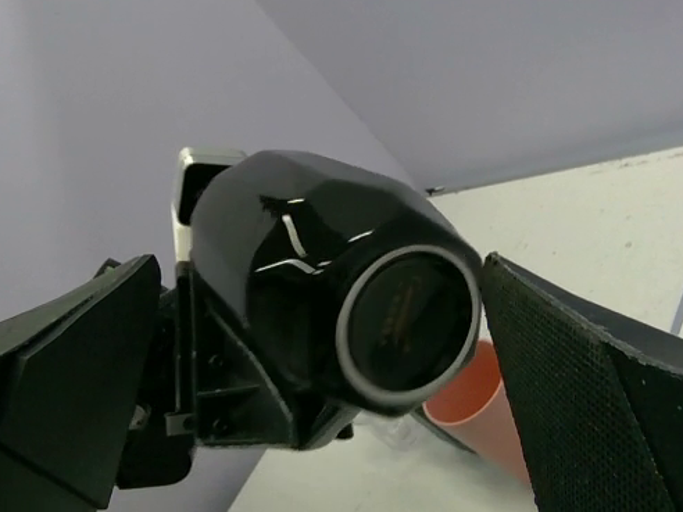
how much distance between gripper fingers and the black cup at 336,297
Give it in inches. ~0.6 inches.
